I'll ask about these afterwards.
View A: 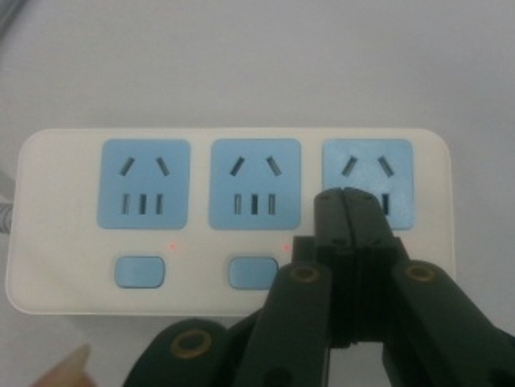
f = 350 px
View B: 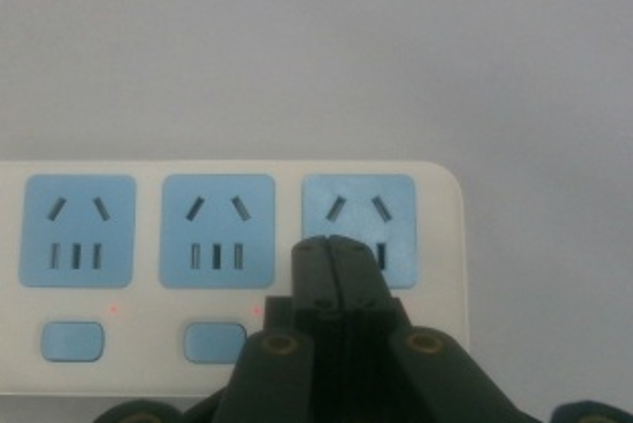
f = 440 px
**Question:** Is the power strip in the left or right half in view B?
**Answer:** left

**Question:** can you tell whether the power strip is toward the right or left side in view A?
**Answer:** left

